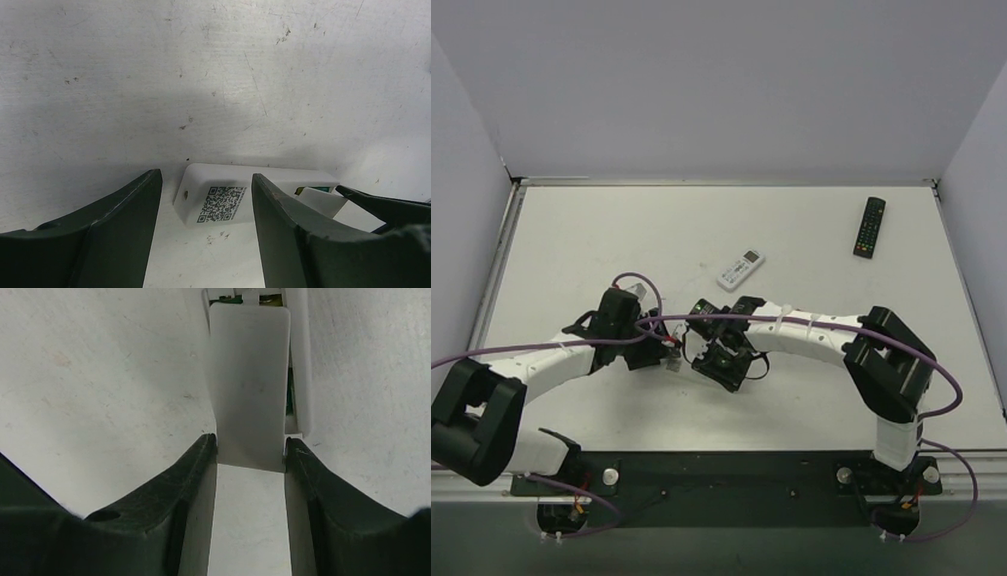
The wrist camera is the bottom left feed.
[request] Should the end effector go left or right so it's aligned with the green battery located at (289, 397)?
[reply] Going by the photo, right.
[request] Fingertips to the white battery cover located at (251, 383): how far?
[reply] My estimate: 3.5 centimetres.
